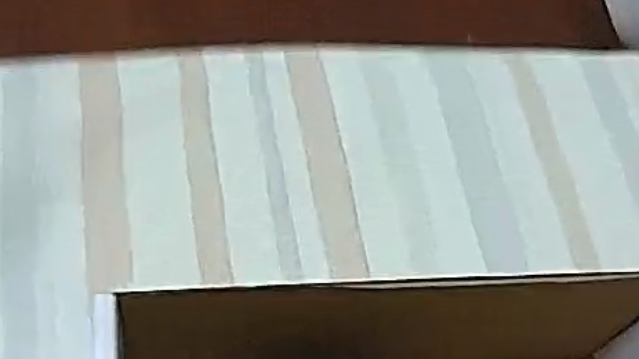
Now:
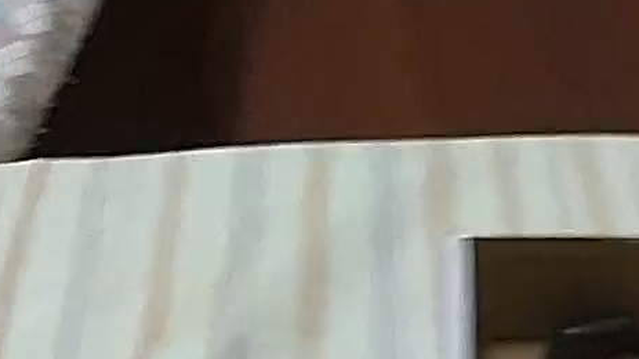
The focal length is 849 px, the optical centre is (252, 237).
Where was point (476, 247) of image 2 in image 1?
[138, 304]
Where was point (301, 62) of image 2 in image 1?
out of view
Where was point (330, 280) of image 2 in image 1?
out of view
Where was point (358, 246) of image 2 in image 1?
out of view
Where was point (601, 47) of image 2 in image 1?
out of view
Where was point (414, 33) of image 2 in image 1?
out of view
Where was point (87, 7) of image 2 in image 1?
out of view
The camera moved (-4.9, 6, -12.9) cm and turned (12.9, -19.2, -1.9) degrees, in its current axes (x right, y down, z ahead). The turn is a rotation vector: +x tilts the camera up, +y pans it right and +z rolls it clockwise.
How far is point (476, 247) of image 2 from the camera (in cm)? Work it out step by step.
Same point in image 1: (138, 304)
Lens distortion: small
Without the rotation = (138, 304) rotated by (-12.9, 19.2, 1.9) degrees = (422, 508)
Shift in y = 508 - 247 = 261 px
Pixels from centre = 508 - 237 = 271 px
Depth = (focal length * move down - pixels from centre * move ahead) / shift = (849 * 6 - 271 * (-12.9)) / 261 = (5094 - (-3495.9)) / 261 = 8589.9 / 261 = 32.9 cm
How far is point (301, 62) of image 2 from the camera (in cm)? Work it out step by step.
Same point in image 1: out of view, so can't triangulate
Depth: about 125.3 cm
